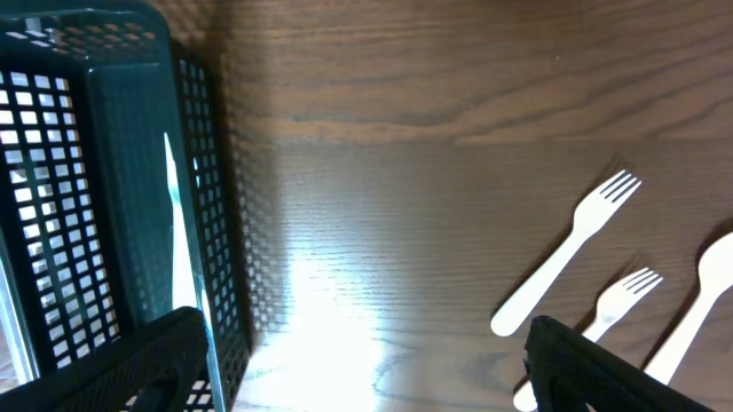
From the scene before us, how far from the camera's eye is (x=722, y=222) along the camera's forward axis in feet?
0.944

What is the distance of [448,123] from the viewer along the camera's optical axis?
284mm

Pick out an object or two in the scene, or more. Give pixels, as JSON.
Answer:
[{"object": "dark mesh basket", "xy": [125, 172]}]

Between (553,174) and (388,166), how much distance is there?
0.128 m

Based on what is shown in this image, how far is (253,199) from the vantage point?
0.304 m

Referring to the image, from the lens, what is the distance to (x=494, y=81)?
0.906 ft

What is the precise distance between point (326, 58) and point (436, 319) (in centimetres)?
23.0

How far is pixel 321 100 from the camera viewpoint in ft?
0.937

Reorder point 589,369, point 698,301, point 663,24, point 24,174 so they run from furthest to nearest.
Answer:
1. point 698,301
2. point 663,24
3. point 24,174
4. point 589,369

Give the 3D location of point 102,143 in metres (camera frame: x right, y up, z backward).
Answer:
(-0.208, 0.049, -0.295)

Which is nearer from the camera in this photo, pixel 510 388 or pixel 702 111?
pixel 702 111

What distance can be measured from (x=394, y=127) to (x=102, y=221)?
247 mm

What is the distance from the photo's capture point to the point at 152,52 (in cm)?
26.3

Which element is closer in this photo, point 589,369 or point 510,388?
point 589,369

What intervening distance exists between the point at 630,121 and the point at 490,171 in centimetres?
10.8

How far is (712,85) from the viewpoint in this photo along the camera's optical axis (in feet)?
0.881

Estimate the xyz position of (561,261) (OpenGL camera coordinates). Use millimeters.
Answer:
(160, -46, -297)

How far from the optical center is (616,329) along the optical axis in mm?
310
